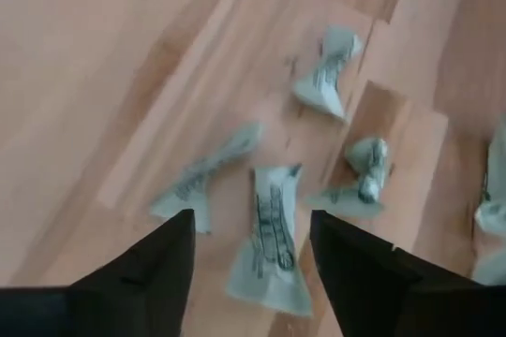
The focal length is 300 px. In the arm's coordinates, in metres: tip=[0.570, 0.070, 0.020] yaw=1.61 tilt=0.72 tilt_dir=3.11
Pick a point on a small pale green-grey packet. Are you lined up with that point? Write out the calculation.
Small pale green-grey packet: at (267, 284)
Spot straight below the gripper: (251, 228)
Error right in the image ≈ 0.006 m
Error up in the image ≈ -0.021 m
Image right, in the arm's axes = (cos(yaw), sin(yaw)) = (cos(1.61), sin(1.61)) = (-0.039, 0.999)
Image up, in the arm's axes = (-sin(yaw), cos(yaw)) = (-0.999, -0.039)
Move = error right × image right + error up × image up = 0.006 × (-0.039, 0.999) + (-0.021) × (-0.999, -0.039) = (0.021, 0.007) m
New position = tip + move = (0.570, 0.070) + (0.021, 0.007) = (0.591, 0.077) m
Length of the move = √(0.021² + 0.007²) = 0.022 m
Lined up (within 0.02 m)? 0.022 ≥ 0.02, so no
